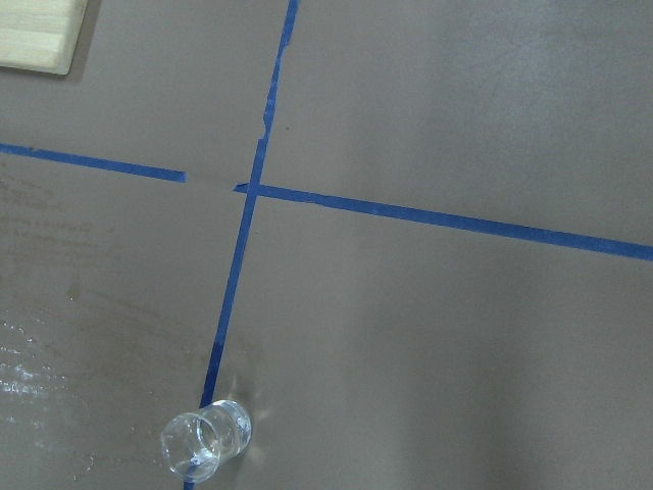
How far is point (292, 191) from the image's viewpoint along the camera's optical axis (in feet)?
1.333

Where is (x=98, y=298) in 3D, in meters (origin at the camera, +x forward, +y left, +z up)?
(0.453, 0.220, -0.053)

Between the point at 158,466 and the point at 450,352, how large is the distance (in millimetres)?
276

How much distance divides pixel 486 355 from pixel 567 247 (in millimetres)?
98

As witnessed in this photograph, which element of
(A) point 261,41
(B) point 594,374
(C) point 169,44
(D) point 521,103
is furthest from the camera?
(C) point 169,44

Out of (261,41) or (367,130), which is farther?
(261,41)

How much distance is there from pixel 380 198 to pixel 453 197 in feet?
0.189

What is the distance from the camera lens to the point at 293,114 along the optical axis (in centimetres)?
41.3

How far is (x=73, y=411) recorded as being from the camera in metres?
0.450

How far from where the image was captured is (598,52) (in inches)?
13.63

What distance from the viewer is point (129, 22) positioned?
0.474 metres

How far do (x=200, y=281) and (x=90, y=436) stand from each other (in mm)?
184

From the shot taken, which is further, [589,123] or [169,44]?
[169,44]

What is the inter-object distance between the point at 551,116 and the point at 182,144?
317mm

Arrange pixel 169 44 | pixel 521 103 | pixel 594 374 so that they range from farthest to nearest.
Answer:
pixel 169 44, pixel 521 103, pixel 594 374

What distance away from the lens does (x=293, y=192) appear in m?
0.406

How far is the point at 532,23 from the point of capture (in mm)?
362

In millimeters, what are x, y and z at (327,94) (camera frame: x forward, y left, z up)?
(405, 1, 128)

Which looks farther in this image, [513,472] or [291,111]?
[291,111]

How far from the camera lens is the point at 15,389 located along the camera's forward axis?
1.550ft

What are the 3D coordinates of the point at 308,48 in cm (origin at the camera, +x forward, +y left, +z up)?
(41.4, 1.7, 17.1)

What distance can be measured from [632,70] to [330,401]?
335 mm

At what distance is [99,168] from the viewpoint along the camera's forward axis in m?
0.468
